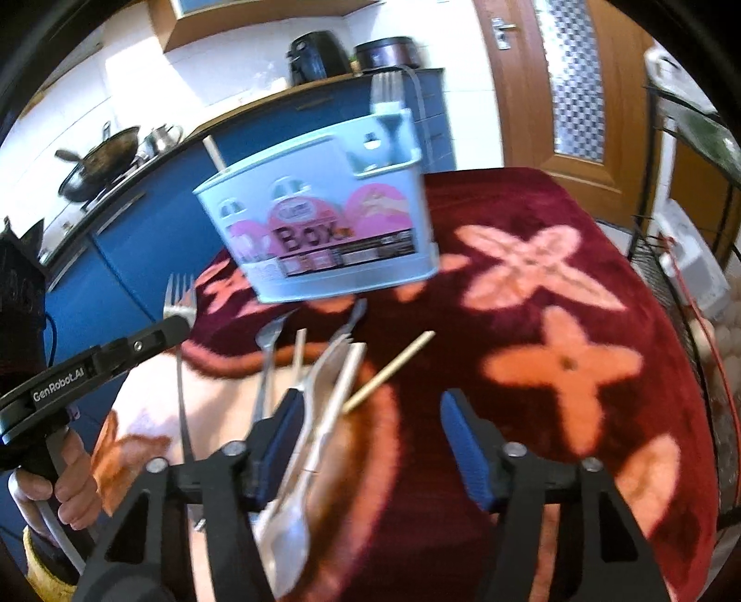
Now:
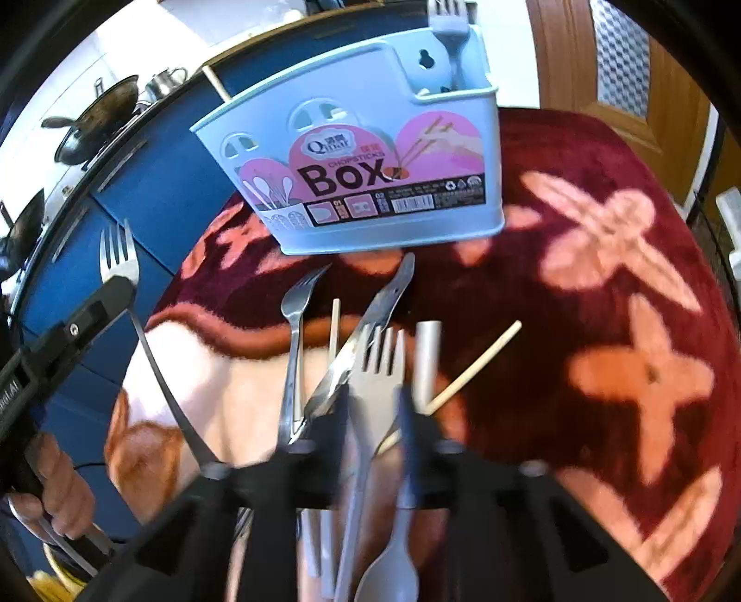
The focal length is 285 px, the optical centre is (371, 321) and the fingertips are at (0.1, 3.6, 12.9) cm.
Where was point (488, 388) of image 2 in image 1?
[415, 387]
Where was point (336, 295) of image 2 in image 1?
[301, 327]
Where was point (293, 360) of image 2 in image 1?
[264, 378]
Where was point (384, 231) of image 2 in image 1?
[340, 280]
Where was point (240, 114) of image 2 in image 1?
[232, 185]
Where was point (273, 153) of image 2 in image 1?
[256, 217]
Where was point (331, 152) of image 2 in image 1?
[297, 217]
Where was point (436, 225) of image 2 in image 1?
[379, 273]
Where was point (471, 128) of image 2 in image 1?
[398, 194]
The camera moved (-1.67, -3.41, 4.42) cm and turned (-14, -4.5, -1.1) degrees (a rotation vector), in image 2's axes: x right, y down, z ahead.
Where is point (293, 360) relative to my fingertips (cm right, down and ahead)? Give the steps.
In image 1: (264, 378)
Lens distortion: small
Without the rotation = (264, 378) rotated by (14, 4.5, 1.1) degrees = (290, 305)
Disparity in y = 305 - 360 = -55 px
Pixels from centre = 305 - 321 = -16 px
Depth = (focal length * move down - pixels from centre * move ahead) / disparity = (285 * (-3.41) - (-16) * 4.42) / (-55) = (-971.85 - (-70.72)) / (-55) = -901.13 / (-55) = 16.4 cm
Right of the camera = (x - centre x) * depth / focal length = (293 - 371) * 16.4 / 285 = -4.5 cm
Down from the camera = (y - centre y) * depth / focal length = (360 - 321) * 16.4 / 285 = 2.2 cm
Offset = (right, down, depth) - fingertips = (-4.5, 2.2, 16.4) - (0.1, 3.6, 12.9) = (-4.6, -1.4, 3.5) cm
Between the fingers? no
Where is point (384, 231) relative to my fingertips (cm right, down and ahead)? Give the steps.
In image 1: (340, 280)
Lens distortion: too large to triangulate
Depth by eye ~ 19.5 cm
Right of the camera ~ 1.0 cm
Down from the camera ~ -6.4 cm
Offset = (right, down, depth) - fingertips = (1.0, -6.4, 19.5) - (0.1, 3.6, 12.9) = (0.9, -10.0, 6.6) cm
Between the fingers? no
